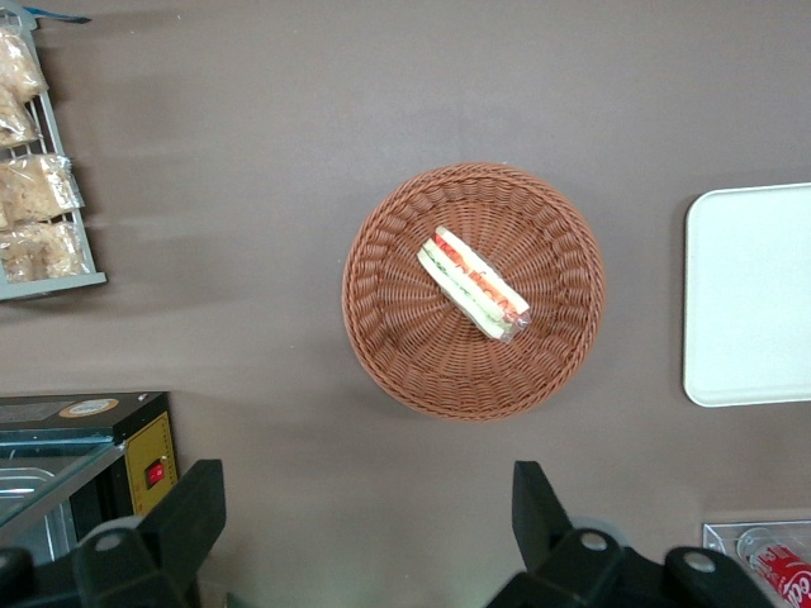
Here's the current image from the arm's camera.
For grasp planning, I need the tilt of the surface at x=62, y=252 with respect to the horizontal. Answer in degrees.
17
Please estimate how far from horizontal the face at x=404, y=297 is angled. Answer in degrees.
2
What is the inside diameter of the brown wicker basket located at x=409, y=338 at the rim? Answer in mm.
270
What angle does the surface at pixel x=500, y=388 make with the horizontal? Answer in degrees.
46
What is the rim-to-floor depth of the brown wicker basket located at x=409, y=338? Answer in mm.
49
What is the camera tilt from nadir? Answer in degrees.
9
